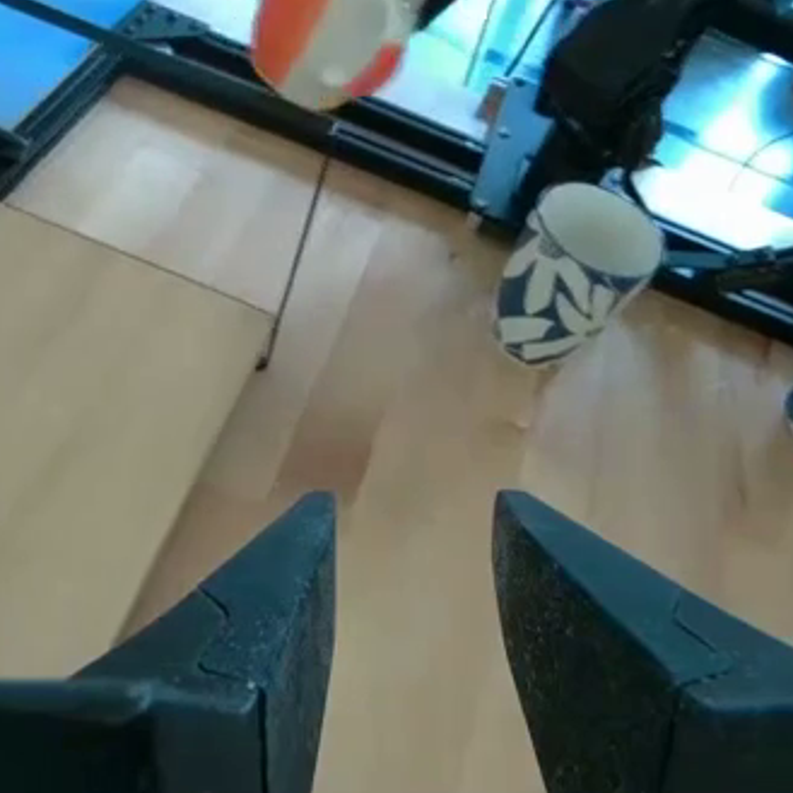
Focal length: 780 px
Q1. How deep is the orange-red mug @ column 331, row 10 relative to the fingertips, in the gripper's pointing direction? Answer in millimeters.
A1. 337

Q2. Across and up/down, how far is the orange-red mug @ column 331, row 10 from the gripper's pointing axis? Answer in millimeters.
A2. left: 16, up: 99

